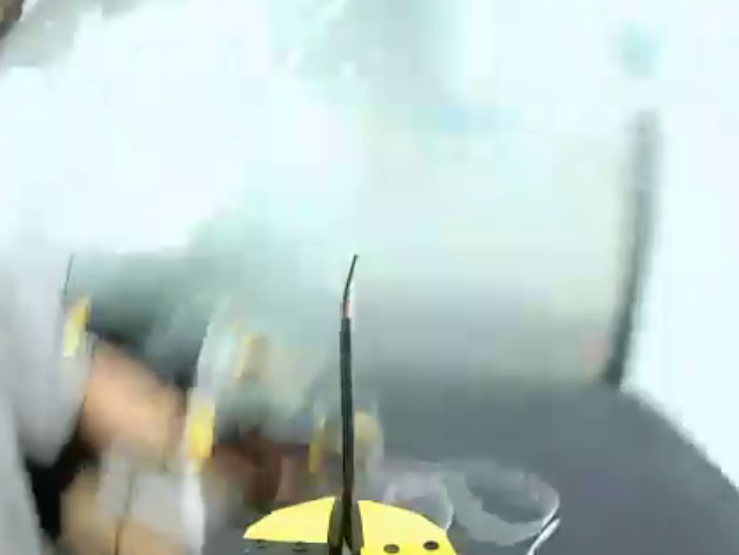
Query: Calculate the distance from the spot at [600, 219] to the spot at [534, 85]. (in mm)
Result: 350 mm
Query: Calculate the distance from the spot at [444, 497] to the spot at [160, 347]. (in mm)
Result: 858 mm
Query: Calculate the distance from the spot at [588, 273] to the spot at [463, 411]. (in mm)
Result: 450 mm
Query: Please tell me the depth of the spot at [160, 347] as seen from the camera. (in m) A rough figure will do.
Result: 0.91 m
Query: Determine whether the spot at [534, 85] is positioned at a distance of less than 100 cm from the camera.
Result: yes
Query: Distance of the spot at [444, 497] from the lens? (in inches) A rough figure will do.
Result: 15 in
